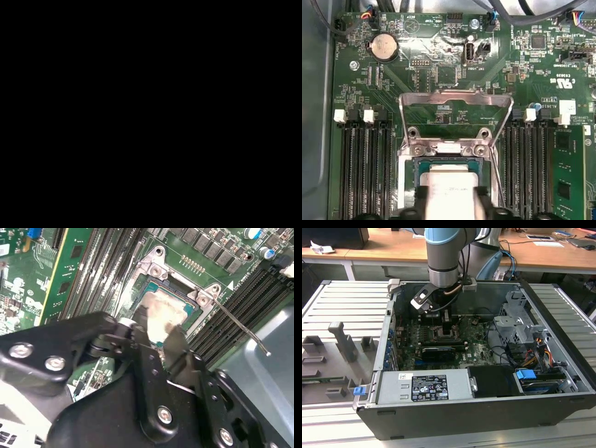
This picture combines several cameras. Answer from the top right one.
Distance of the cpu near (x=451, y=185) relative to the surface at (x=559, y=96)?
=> around 0.110 m
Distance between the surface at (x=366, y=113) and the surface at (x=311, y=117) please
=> around 0.036 m
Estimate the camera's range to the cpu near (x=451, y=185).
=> around 0.161 m
